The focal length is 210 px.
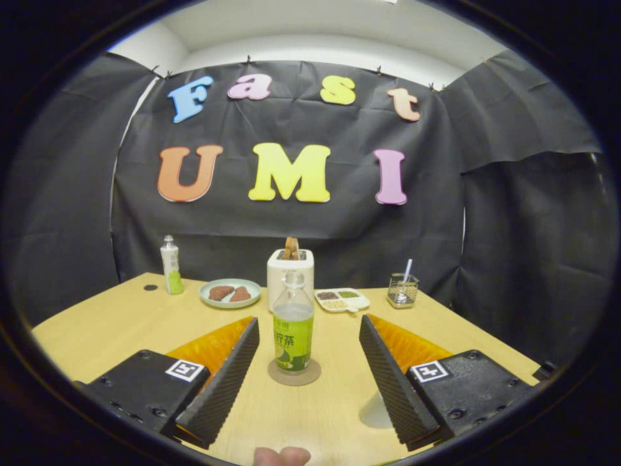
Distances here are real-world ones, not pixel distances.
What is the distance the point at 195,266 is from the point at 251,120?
0.782 meters

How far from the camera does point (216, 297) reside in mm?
556

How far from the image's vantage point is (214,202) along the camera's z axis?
0.782 meters

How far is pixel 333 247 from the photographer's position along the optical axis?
84.5 cm

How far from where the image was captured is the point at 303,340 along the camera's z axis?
264 millimetres

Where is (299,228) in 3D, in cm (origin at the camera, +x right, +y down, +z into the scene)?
(-4.5, -2.2, 83.2)

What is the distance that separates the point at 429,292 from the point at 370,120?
102.4 cm

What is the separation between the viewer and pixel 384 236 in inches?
34.27

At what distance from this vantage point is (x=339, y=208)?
0.836 m

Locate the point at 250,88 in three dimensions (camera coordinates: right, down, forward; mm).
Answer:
(-306, -834, 758)

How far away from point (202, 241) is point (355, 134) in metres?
0.854

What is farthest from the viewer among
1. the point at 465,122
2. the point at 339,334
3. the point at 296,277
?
the point at 465,122

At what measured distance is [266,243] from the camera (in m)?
0.816

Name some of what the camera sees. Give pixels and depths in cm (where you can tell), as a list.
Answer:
- pale wooden tabletop [152,323]: 34.4 cm
- wire holder [402,290]
- divided tray [342,299]: 59.5 cm
- toaster [290,275]
- bottle [293,323]: 25.8 cm
- round coaster [295,379]: 25.9 cm

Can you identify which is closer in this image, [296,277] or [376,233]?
[296,277]

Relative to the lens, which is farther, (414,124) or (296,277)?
(414,124)

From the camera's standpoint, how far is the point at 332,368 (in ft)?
0.964

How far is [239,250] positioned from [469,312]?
117.8cm
